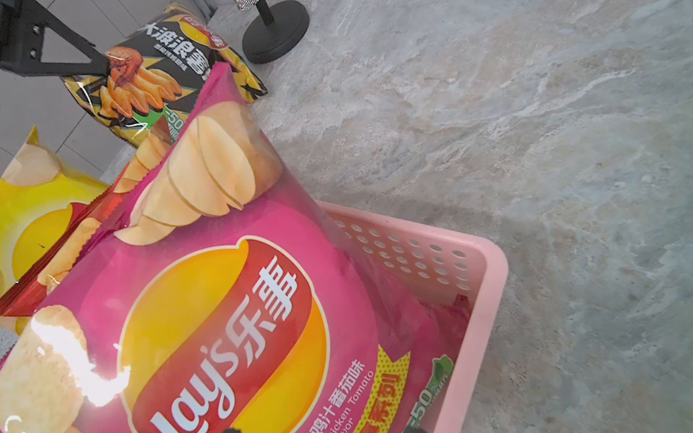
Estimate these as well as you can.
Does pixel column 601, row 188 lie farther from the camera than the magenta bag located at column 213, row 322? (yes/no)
Yes
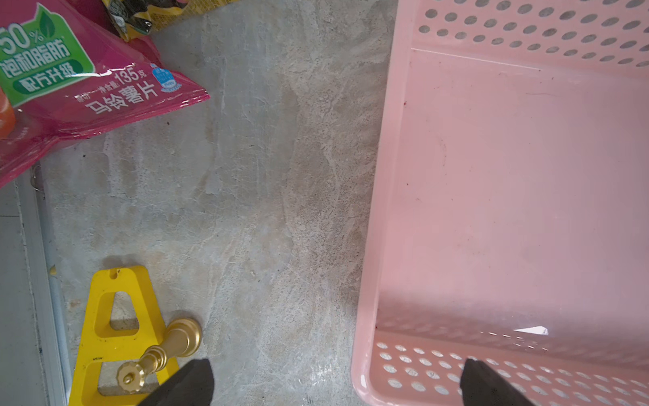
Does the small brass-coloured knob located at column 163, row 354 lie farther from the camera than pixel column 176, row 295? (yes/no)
No
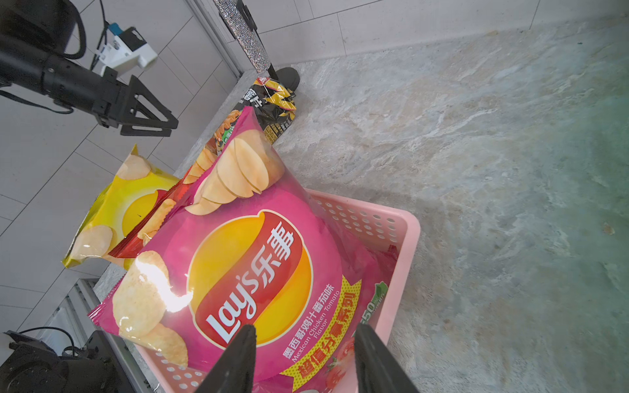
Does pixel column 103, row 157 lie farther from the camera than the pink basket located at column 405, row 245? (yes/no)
Yes
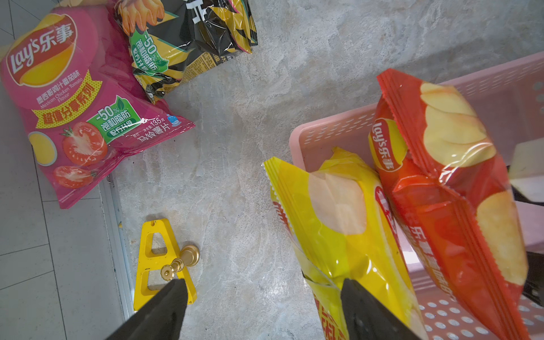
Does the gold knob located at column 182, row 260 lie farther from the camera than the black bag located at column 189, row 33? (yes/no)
Yes
